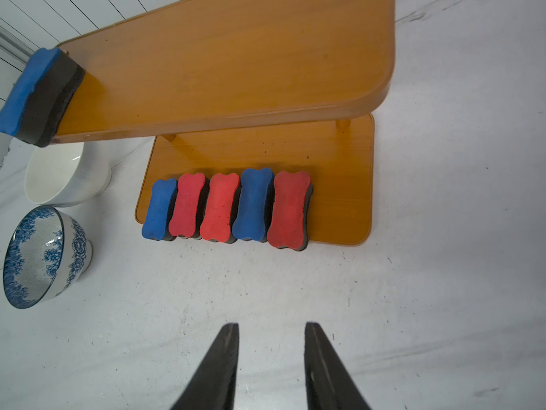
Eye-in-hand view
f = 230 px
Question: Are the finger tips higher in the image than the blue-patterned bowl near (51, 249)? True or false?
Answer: False.

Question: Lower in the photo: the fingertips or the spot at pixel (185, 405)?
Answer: The spot at pixel (185, 405).

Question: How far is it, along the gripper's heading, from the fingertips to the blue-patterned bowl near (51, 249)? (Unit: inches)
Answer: 8.3 inches.

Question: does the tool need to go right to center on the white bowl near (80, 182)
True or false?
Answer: False.

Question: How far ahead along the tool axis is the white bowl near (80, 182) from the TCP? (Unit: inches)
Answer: 8.8 inches.

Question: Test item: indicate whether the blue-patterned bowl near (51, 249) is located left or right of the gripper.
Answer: Left.

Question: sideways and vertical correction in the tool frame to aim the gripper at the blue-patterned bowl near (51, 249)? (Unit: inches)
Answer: 12.9 inches to the left, then 4.7 inches down.

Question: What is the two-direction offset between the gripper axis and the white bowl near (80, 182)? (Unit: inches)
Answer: 10.2 inches to the left, then 1.0 inches down.

